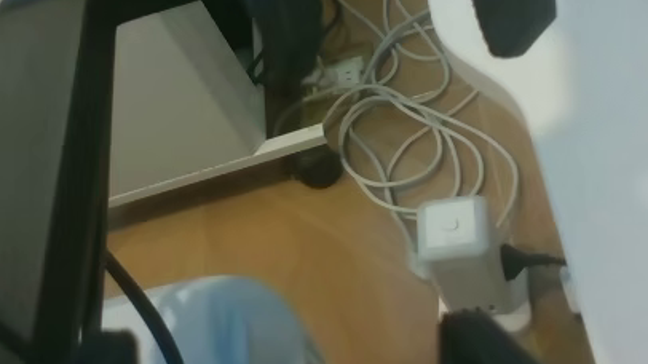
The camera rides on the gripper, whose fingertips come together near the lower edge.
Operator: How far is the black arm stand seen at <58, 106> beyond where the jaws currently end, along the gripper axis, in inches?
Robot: 12.1
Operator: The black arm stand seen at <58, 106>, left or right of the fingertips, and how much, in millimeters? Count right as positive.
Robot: -80
